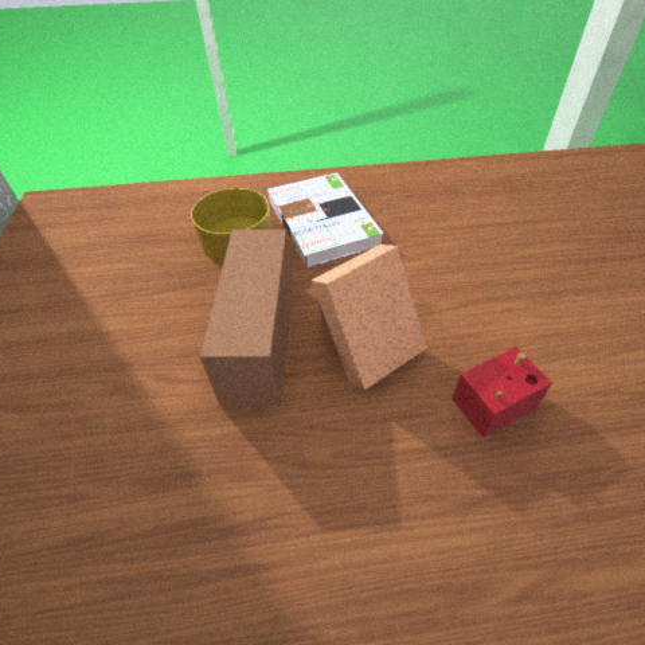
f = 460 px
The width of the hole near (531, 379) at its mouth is 0.5in.
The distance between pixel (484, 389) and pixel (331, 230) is 12.8in.
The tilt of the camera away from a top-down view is 41 deg.
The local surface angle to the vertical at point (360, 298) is 31 deg.
